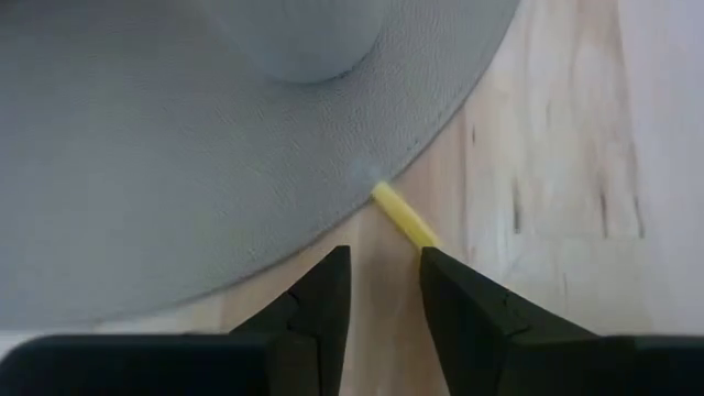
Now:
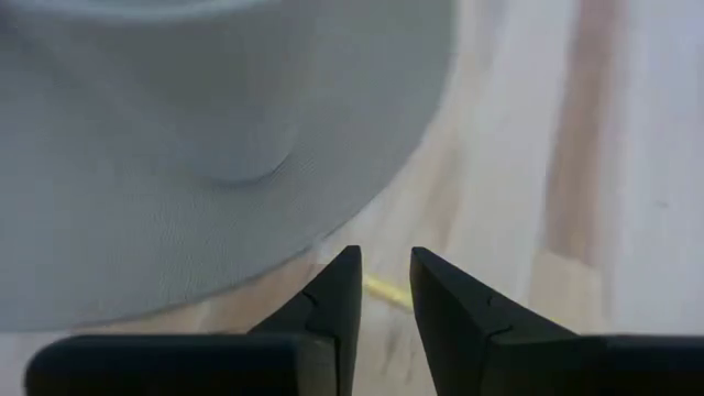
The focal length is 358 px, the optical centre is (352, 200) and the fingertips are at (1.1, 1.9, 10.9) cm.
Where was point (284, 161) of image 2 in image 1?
[374, 44]
